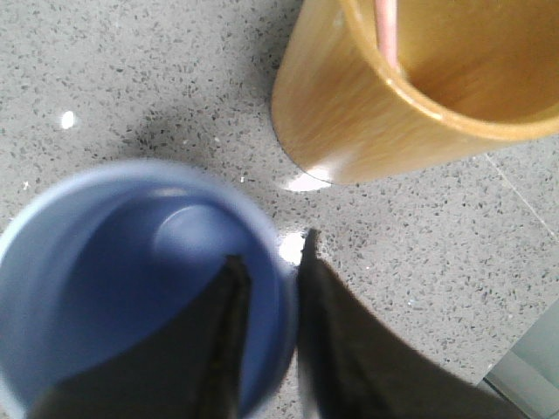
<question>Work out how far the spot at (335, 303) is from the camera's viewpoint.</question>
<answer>~9.1 centimetres.</answer>
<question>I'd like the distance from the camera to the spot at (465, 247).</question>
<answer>~23.2 centimetres.</answer>
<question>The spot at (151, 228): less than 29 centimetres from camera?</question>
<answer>Yes.</answer>
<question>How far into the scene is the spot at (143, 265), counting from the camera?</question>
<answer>~17.5 centimetres.</answer>
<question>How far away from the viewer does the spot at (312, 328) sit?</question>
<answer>~9.3 centimetres.</answer>
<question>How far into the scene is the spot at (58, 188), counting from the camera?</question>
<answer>~10.9 centimetres.</answer>
